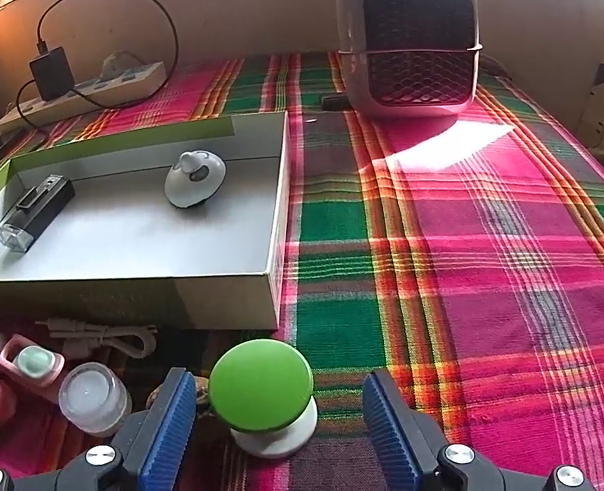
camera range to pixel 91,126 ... 0.375 meters.
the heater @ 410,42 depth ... 0.264 meters.
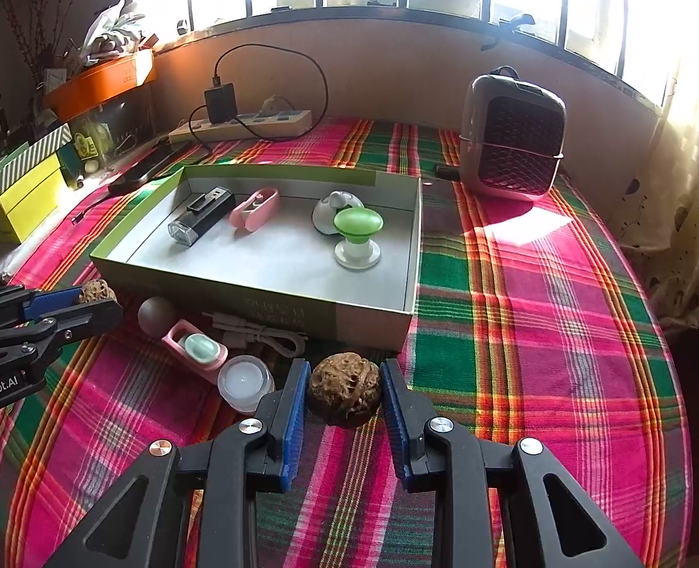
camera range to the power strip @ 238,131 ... 0.412 meters.
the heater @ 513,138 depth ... 0.238 meters.
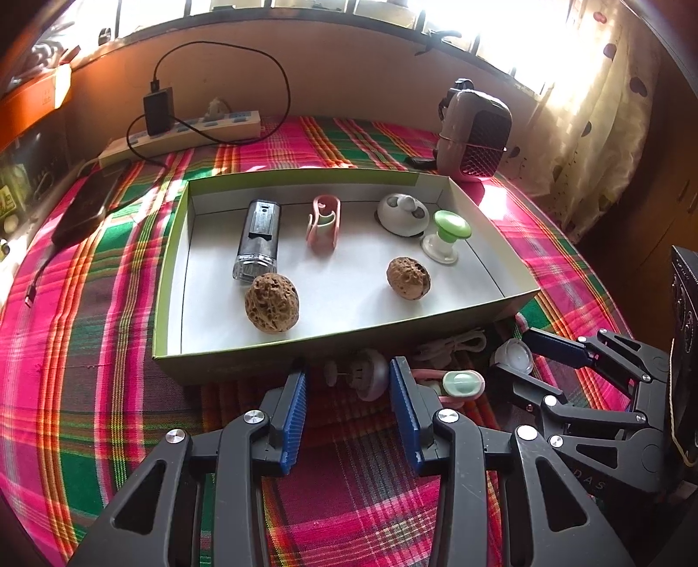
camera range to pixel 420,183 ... 0.237 meters.
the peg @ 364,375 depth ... 0.124 meters.
